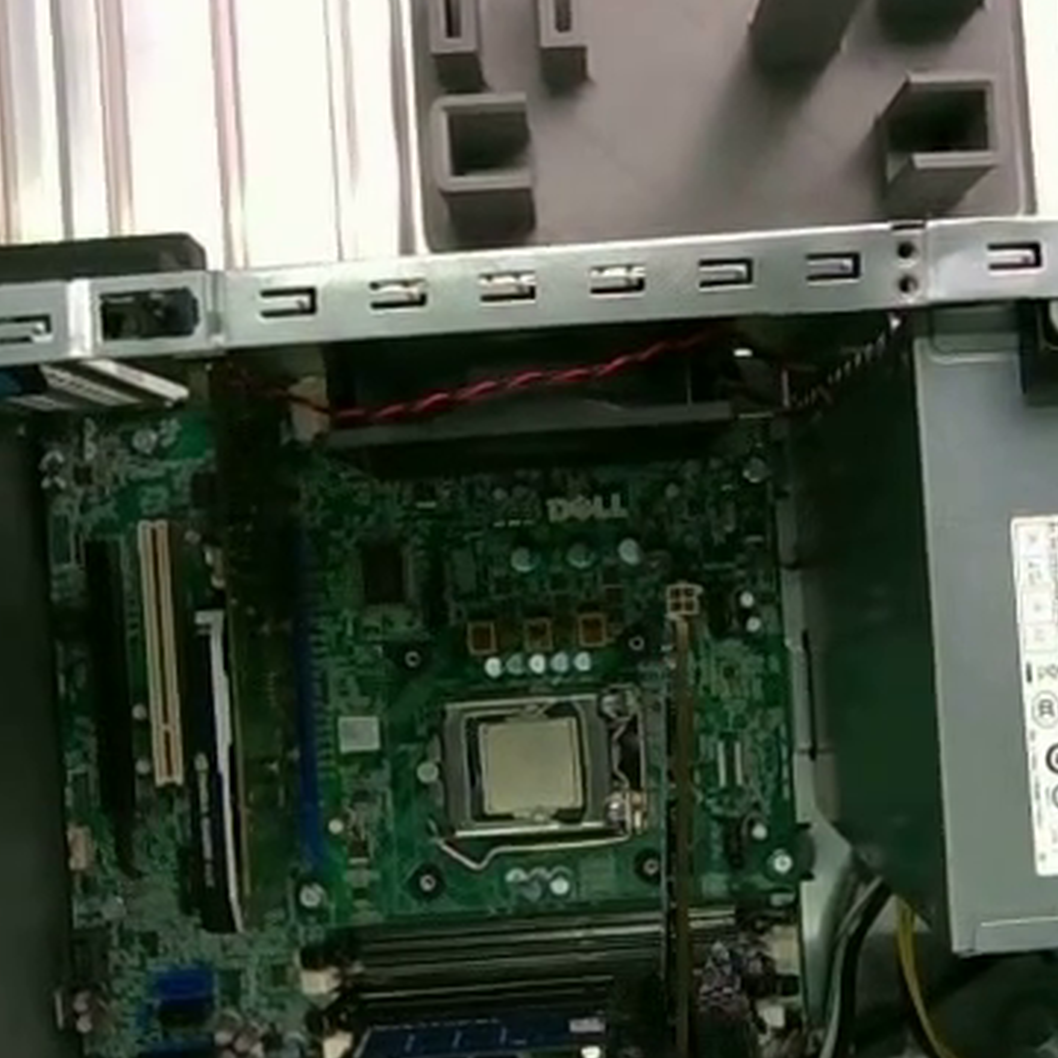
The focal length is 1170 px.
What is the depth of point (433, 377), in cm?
24.7
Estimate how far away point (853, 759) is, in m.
0.346
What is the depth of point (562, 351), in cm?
24.3
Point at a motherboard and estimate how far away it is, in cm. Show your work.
Location: (374, 745)
Edge pixels: (66, 797), (788, 769)
Size in the image = √((788 − 66)² + (797 − 769)²) = 723 px
True size ≈ 24.1 cm
Depth = focal length × true size ÷ size in the image = 1170 × 24.1 ÷ 723 = 39.0 cm
